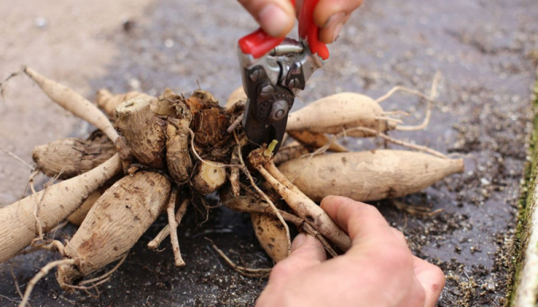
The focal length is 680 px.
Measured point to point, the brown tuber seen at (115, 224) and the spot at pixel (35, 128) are 222 mm apart.
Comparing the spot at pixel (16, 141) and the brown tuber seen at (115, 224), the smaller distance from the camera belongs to the brown tuber seen at (115, 224).
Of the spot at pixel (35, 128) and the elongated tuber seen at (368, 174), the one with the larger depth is the spot at pixel (35, 128).
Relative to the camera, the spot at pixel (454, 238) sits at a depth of 518 mm.
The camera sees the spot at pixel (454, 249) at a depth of 508 mm.
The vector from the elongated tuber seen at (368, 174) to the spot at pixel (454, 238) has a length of 83 mm.
